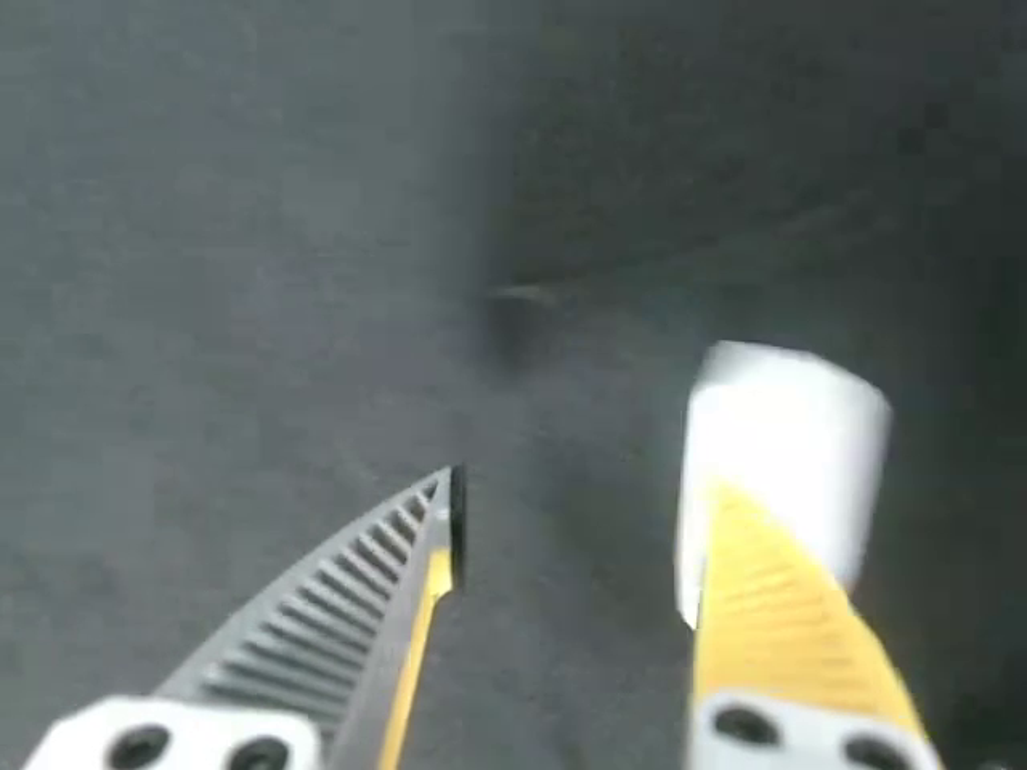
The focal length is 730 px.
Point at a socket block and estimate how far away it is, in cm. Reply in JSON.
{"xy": [795, 432], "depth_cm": 12.3}
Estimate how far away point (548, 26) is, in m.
0.10
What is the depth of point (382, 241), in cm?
11.8
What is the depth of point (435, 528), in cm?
11.1
